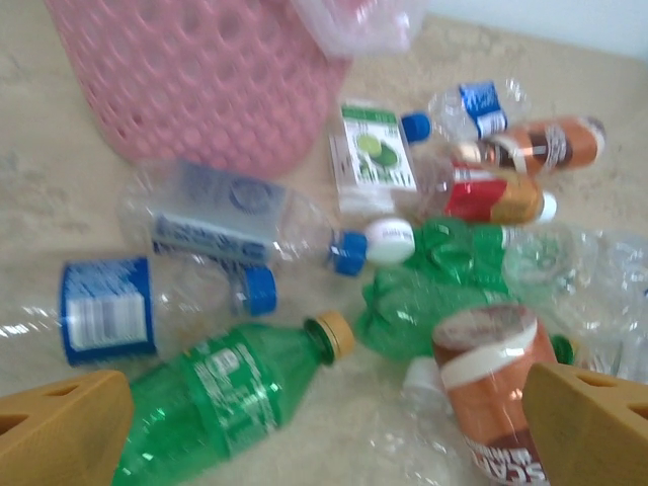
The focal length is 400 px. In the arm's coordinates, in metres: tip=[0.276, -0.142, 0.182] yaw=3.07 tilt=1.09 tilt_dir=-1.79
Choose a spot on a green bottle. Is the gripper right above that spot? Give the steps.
Green bottle: pixel (228, 399)
Spot straight below the gripper: (251, 452)
Gap right in the picture ≈ -0.015 m
Gap up in the picture ≈ 0.019 m
Picture right, in the arm's axes = (cos(yaw), sin(yaw)) = (cos(3.07), sin(3.07)) = (-0.997, 0.072)
Picture up, in the arm's axes = (-sin(yaw), cos(yaw)) = (-0.072, -0.997)
Move = gap right * picture right + gap up * picture up = -0.015 * (-0.997, 0.072) + 0.019 * (-0.072, -0.997) = (0.014, -0.020) m
Goal = tip + move = (0.276, -0.142) + (0.014, -0.020) = (0.290, -0.162) m
Length of the move = sqrt(0.014^2 + (-0.020)^2) = 0.024 m
Lined up (within 0.02 m)? 0.024 >= 0.02, so no
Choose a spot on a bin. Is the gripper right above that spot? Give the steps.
Bin: pixel (203, 91)
Spot straight below the gripper: (251, 452)
Gap right in the picture ≈ -0.057 m
Gap up in the picture ≈ 0.173 m
Picture right, in the arm's axes = (cos(yaw), sin(yaw)) = (cos(3.07), sin(3.07)) = (-0.997, 0.072)
Picture up, in the arm's axes = (-sin(yaw), cos(yaw)) = (-0.072, -0.997)
Move = gap right * picture right + gap up * picture up = -0.057 * (-0.997, 0.072) + 0.173 * (-0.072, -0.997) = (0.044, -0.177) m
Goal = tip + move = (0.276, -0.142) + (0.044, -0.177) = (0.320, -0.319) m
Length of the move = sqrt(0.044^2 + (-0.177)^2) = 0.182 m
Lined up (within 0.02 m)? 0.182 >= 0.02, so no
